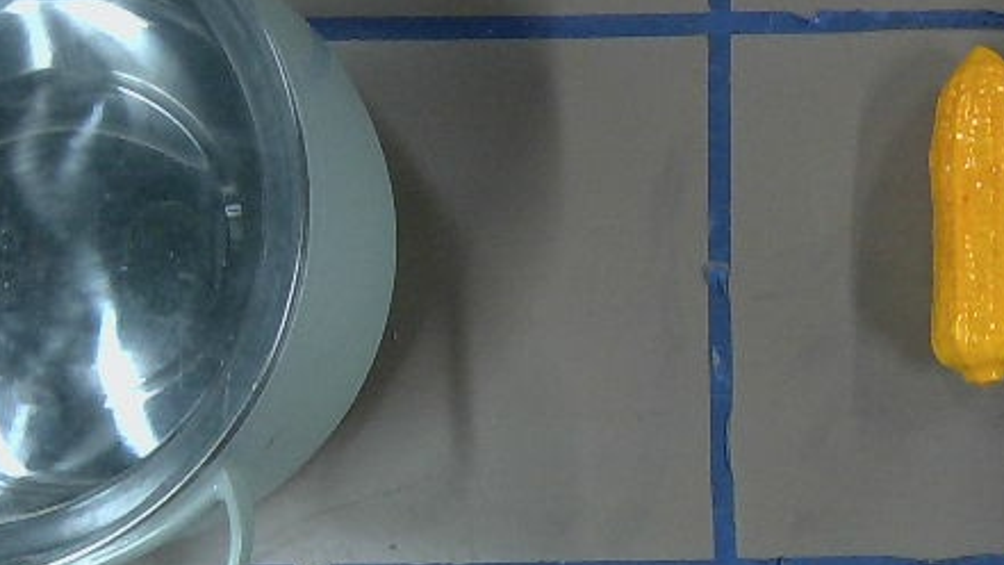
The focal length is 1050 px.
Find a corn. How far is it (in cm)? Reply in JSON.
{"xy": [984, 190], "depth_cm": 42.7}
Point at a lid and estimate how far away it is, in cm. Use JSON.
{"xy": [108, 187], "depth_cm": 40.8}
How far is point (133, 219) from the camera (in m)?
0.411
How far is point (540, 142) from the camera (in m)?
0.458
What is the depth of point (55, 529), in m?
0.338
